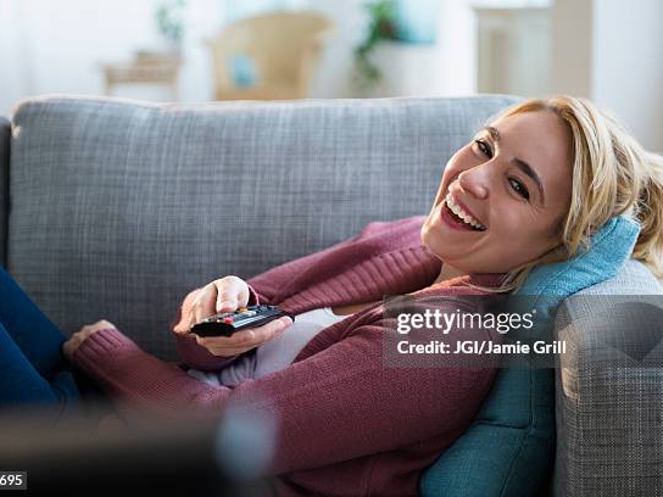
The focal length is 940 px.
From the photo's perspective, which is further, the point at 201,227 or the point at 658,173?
the point at 201,227

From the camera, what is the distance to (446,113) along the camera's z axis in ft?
5.96

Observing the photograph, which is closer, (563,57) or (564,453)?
(564,453)

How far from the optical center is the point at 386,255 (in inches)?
60.6

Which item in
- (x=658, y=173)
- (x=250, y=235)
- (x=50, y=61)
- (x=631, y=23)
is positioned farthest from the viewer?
(x=50, y=61)

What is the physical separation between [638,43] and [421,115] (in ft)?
3.36

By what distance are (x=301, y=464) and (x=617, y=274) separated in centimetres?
50

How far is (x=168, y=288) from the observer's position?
1748 mm

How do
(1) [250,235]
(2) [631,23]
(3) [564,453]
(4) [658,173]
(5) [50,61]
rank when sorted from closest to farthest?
1. (3) [564,453]
2. (4) [658,173]
3. (1) [250,235]
4. (2) [631,23]
5. (5) [50,61]

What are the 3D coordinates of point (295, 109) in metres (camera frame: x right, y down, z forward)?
(-0.07, -0.28, 1.88)

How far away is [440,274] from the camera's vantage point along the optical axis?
1.47m

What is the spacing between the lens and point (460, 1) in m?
5.16

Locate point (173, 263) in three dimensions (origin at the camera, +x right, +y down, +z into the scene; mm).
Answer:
(-294, 28, 1750)

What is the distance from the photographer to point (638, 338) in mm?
1070

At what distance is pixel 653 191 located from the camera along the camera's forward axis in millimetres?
1341

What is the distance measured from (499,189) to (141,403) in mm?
602

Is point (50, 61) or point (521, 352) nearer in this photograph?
point (521, 352)

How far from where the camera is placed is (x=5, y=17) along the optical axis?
5.08 m

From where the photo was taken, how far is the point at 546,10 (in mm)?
4067

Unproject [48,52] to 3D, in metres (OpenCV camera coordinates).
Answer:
(-1.59, -1.10, 5.27)

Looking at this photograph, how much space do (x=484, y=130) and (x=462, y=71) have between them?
4.03 meters

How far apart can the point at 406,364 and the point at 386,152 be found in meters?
0.69

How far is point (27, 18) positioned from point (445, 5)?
232 centimetres
